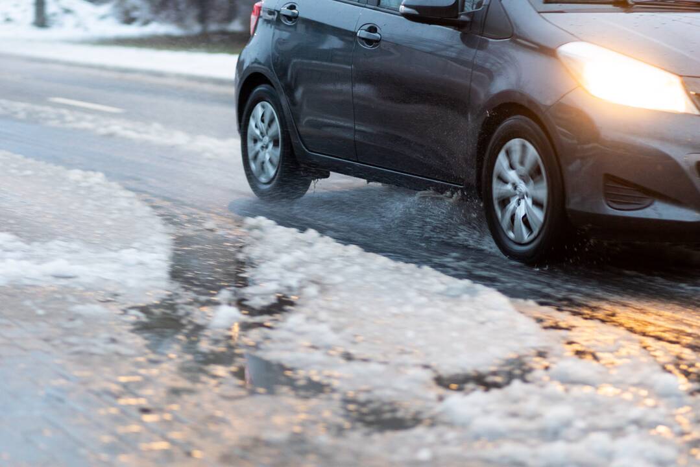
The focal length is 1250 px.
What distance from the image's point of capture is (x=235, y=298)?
203 inches

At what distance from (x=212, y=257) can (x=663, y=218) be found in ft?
7.03

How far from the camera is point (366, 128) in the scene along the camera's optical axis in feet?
22.0

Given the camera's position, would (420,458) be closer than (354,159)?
Yes

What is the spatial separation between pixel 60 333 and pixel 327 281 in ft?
4.39

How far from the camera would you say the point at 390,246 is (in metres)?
6.41

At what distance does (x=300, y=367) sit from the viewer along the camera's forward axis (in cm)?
414

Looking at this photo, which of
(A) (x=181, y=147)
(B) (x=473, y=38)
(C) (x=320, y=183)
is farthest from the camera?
(A) (x=181, y=147)

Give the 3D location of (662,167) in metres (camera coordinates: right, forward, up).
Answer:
(1.29, 5.18, 0.27)

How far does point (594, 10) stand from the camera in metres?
5.93

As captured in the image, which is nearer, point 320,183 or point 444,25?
point 444,25

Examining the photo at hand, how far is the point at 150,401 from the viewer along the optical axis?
377 centimetres

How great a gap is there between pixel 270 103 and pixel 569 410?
4.32 metres

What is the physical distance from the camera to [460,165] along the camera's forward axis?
6.19 meters

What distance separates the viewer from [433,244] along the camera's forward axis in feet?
21.2

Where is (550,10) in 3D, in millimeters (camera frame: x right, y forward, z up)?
(930, 5812, 1034)

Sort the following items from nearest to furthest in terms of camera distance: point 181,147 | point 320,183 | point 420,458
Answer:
point 420,458 → point 320,183 → point 181,147

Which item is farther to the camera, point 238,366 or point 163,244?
point 163,244

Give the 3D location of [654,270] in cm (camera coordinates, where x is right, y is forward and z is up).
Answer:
(143, 590, -18)

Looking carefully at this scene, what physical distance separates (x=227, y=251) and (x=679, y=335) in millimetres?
2442

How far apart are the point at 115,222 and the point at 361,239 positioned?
4.52 feet

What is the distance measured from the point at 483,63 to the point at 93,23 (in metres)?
26.4

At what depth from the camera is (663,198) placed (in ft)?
17.2
